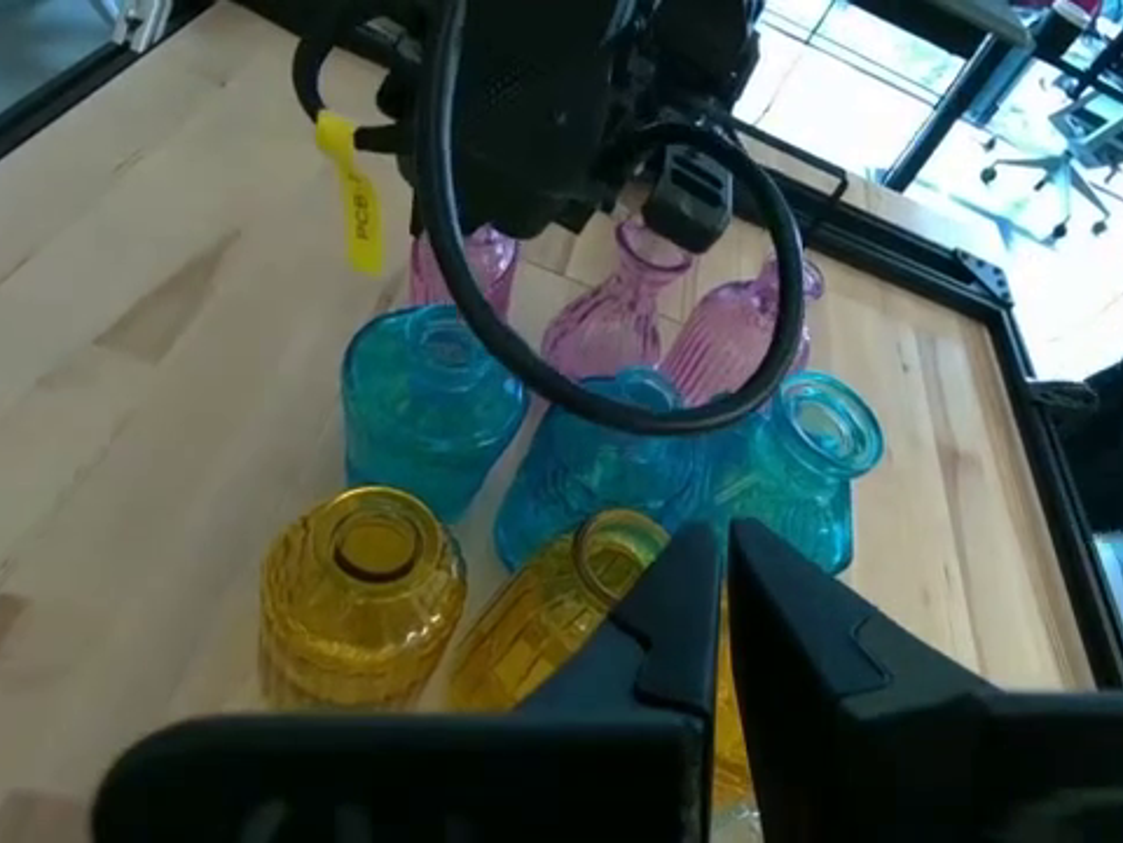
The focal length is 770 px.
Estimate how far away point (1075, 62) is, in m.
2.095
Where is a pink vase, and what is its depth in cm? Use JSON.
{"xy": [710, 364], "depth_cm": 35.4}
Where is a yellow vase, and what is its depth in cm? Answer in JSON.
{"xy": [366, 586], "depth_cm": 21.3}
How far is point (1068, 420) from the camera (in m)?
0.688
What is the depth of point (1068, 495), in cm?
59.9
